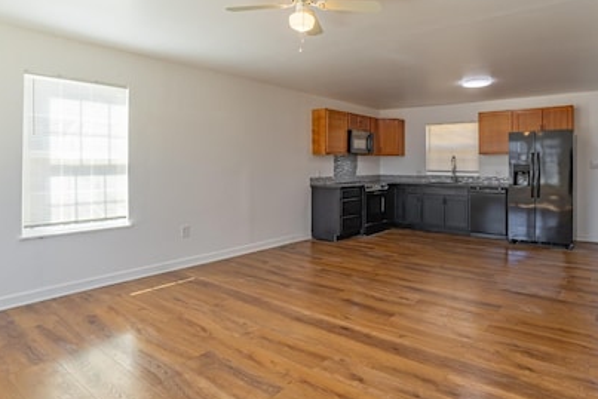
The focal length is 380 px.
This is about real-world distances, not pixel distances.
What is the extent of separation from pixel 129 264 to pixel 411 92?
453 cm

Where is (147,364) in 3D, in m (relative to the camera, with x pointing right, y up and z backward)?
(-0.89, -0.99, -2.59)

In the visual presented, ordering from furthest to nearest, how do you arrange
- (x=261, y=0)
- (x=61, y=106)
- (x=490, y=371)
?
(x=61, y=106), (x=261, y=0), (x=490, y=371)

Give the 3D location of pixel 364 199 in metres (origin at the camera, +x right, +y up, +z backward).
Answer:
(1.17, 0.02, -6.54)

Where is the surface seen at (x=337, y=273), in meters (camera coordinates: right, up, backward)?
(0.47, -0.81, -4.34)

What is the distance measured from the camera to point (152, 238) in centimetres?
459

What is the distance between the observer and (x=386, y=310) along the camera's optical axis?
3200mm

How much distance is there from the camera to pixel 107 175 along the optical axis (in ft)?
14.0

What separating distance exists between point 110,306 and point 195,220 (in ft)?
4.95

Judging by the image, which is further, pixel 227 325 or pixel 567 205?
pixel 567 205

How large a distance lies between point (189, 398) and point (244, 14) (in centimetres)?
258

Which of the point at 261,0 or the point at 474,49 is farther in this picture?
the point at 474,49

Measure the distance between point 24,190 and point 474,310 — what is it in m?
4.03

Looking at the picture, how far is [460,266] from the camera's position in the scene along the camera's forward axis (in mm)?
4403

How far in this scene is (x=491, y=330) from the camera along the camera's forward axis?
8.88 feet

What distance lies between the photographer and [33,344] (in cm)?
296

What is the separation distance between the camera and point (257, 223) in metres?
5.64

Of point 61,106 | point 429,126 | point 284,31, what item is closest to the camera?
point 284,31

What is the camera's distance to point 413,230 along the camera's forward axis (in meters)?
6.89

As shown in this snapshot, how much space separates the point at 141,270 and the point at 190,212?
816mm

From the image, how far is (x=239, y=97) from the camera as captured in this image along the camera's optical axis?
5.26m

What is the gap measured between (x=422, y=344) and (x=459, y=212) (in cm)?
423

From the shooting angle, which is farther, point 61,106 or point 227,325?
point 61,106
